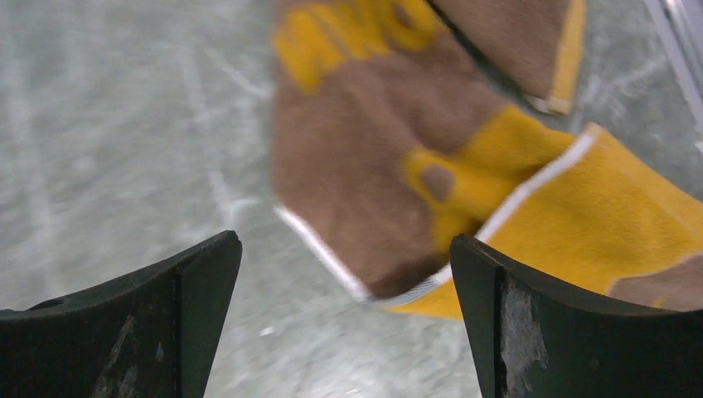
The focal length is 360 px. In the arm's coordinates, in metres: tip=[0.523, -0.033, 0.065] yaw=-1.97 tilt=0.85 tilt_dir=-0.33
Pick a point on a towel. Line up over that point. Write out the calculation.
Towel: pixel (409, 153)
Going straight down, the gripper lands at: (354, 229)
Gap right in the picture ≈ 0.028 m
Gap up in the picture ≈ 0.038 m
Picture right, in the arm's axes = (cos(yaw), sin(yaw)) = (cos(-1.97), sin(-1.97)) = (-0.389, -0.921)
Picture up, in the arm's axes = (-sin(yaw), cos(yaw)) = (0.921, -0.389)
Move = gap right × picture right + gap up × picture up = 0.028 × (-0.389, -0.921) + 0.038 × (0.921, -0.389) = (0.024, -0.041) m
Goal = tip + move = (0.523, -0.033) + (0.024, -0.041) = (0.547, -0.074) m
Distance to move = √(0.024² + (-0.041)²) = 0.048 m
Already lined up (within 0.02 m)? 0.048 ≥ 0.02, so no
